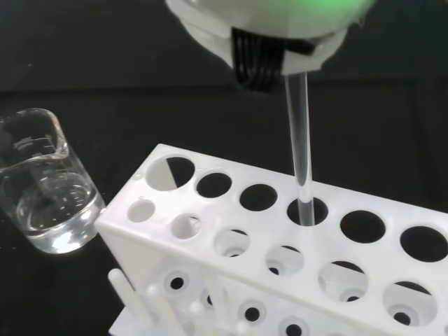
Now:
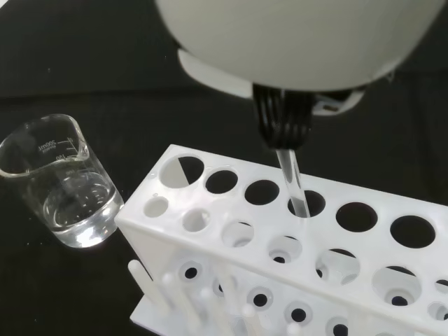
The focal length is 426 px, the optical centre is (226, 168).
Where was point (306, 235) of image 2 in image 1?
[308, 245]
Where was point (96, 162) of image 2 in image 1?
[76, 162]
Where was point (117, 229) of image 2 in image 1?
[97, 234]
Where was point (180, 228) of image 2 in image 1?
[167, 234]
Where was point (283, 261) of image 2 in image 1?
[278, 272]
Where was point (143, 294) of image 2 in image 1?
[124, 305]
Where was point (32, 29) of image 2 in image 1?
[15, 23]
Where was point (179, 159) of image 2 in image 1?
[167, 159]
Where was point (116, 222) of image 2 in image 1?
[96, 227]
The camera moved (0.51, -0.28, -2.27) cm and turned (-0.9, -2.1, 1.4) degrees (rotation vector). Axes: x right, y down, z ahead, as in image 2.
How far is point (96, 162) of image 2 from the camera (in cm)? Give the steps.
Same point in image 1: (76, 162)
Lens distortion: small
Corrected for the turn = (76, 162) rotated by (0.9, 2.1, -1.4) degrees = (93, 159)
Parallax in x = 93 - 96 = -3 px, too small to triangulate
Estimated depth: about 34.2 cm
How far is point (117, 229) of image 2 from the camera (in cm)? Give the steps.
Same point in image 1: (97, 234)
Lens distortion: small
Corrected for the turn = (97, 234) rotated by (0.9, 2.1, -1.4) degrees = (116, 229)
Parallax in x = 116 - 117 = -1 px, too small to triangulate
Estimated depth: about 38.1 cm
